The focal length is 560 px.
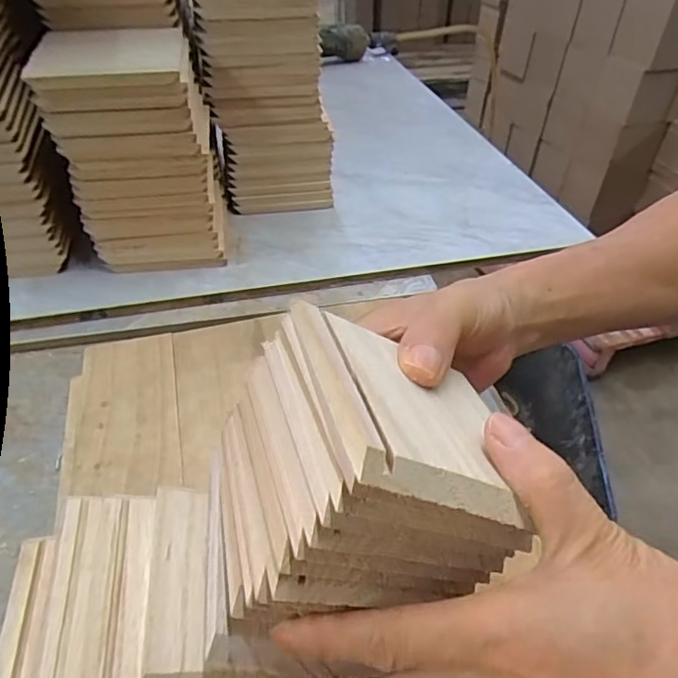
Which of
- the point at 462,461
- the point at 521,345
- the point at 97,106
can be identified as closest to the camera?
the point at 462,461

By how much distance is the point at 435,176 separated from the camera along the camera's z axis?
61.9cm

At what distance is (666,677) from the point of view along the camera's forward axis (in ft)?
0.500

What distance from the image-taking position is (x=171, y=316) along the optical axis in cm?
44.1

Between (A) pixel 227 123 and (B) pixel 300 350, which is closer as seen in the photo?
(B) pixel 300 350

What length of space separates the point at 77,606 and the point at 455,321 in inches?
8.01

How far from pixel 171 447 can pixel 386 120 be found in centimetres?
58.1

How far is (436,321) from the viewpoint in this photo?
244 millimetres

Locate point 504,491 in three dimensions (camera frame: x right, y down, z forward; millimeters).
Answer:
(56, 52, 188)

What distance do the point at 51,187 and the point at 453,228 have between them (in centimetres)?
34.7

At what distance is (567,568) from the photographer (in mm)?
179

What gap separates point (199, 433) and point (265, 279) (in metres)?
0.159

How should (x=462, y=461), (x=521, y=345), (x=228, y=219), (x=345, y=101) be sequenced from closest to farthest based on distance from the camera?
(x=462, y=461) < (x=521, y=345) < (x=228, y=219) < (x=345, y=101)

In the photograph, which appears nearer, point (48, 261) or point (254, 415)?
point (254, 415)

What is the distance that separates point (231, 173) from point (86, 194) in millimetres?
147

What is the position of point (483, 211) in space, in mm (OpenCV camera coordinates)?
(145, -128, 560)

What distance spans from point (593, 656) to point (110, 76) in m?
0.400

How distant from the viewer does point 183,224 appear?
1.469 feet

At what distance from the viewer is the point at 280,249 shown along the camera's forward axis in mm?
503

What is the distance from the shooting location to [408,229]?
532mm

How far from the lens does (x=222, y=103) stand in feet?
1.587

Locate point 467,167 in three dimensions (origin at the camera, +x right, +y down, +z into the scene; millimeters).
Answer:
(148, -197, 639)
